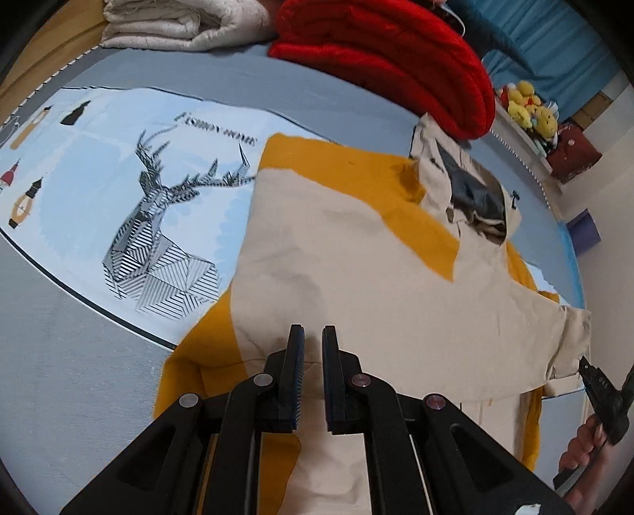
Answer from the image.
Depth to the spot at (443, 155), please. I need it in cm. 37.8
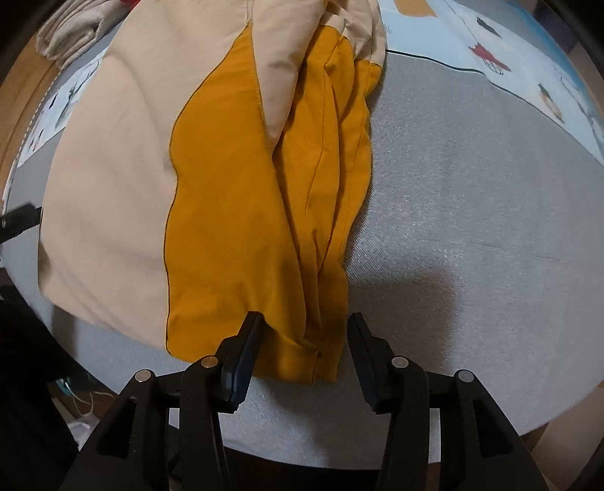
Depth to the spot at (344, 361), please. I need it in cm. 13.6
